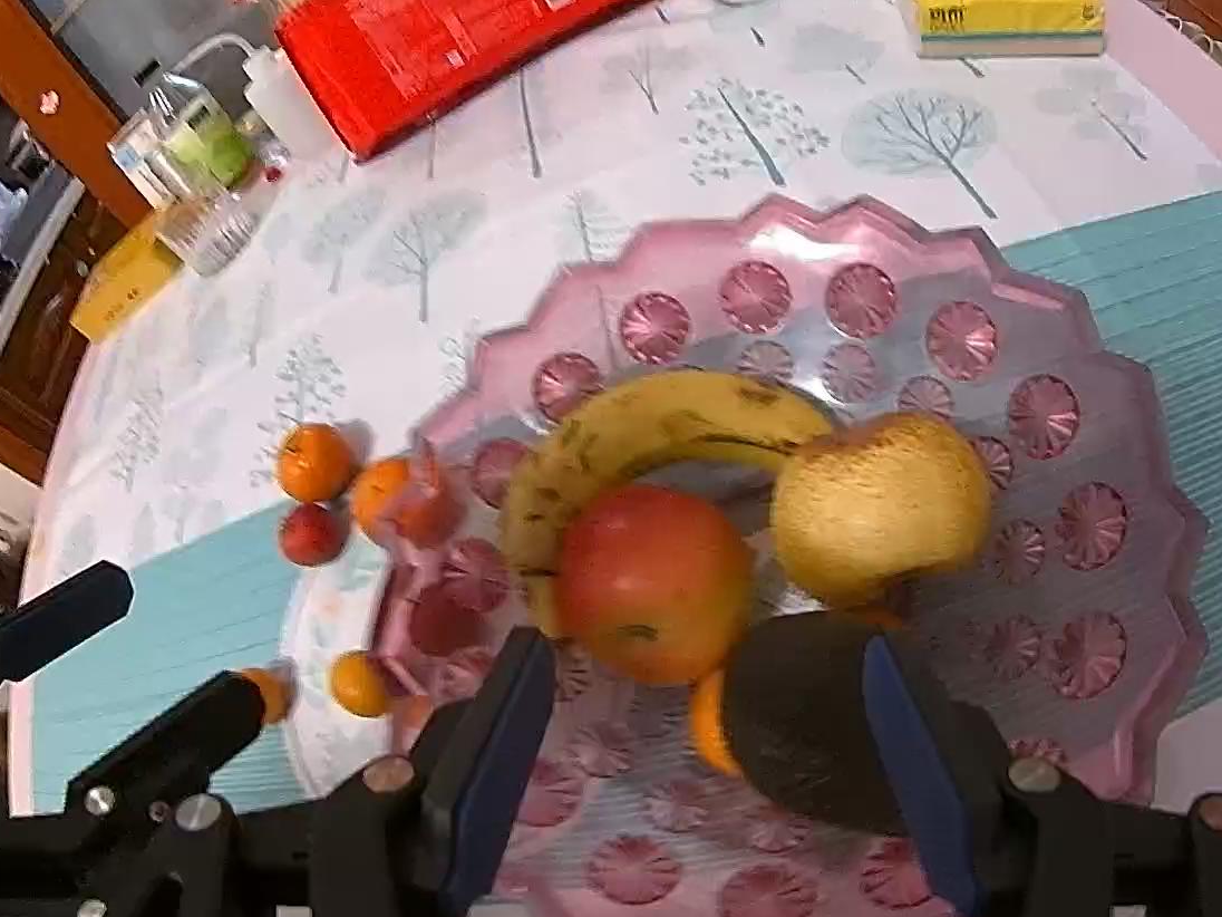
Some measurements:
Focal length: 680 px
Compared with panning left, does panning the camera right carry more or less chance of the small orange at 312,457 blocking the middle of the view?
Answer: less
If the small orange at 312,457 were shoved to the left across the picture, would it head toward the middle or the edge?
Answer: the edge
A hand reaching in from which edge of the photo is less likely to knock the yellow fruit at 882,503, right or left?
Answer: left
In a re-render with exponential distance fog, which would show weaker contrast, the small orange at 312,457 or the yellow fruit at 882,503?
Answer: the small orange
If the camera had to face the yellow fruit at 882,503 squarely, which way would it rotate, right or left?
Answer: right
